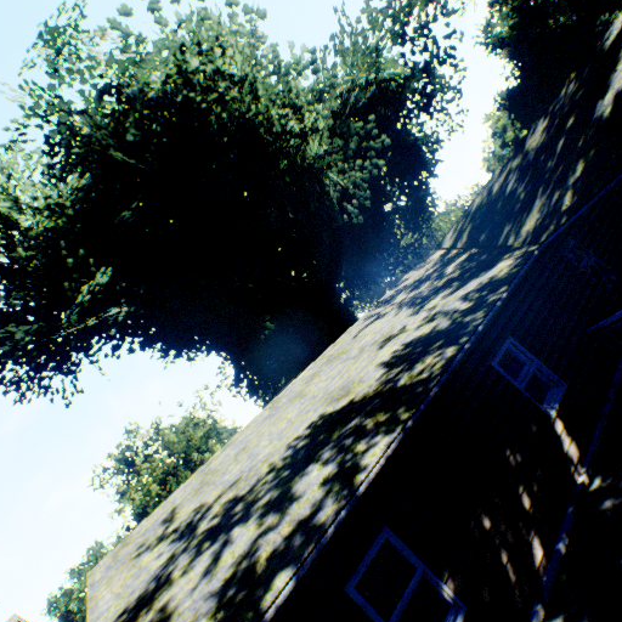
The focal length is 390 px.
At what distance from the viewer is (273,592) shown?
4002 mm

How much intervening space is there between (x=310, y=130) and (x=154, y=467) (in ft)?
132

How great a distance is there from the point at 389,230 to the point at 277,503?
18.0m

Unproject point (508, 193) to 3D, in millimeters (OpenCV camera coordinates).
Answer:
(5905, -3479, 11282)

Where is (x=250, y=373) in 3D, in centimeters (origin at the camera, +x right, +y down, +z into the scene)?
(-418, 448, 2790)

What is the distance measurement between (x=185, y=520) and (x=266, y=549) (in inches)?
140

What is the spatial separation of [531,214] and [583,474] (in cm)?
585

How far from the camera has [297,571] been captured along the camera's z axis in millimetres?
4162

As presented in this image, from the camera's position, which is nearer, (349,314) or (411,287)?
(411,287)

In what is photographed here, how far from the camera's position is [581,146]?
8.27 m

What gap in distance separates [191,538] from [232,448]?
328cm

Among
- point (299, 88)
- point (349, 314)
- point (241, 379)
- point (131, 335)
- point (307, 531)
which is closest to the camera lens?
point (307, 531)

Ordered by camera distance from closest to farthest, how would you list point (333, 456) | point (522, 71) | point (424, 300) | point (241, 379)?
point (333, 456), point (424, 300), point (241, 379), point (522, 71)

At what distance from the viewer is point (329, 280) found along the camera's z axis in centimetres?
2275

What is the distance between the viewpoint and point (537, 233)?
27.6ft

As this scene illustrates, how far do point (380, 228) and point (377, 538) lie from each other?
60.2ft

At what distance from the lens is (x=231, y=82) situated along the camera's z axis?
1498 cm

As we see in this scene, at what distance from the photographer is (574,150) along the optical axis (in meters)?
8.52

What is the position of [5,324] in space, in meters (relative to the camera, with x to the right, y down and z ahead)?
(-13.14, 0.63, 17.68)

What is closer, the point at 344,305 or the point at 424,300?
the point at 424,300

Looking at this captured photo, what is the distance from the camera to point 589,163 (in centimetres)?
762

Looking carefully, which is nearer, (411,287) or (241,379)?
(411,287)

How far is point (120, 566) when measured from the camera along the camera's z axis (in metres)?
7.72
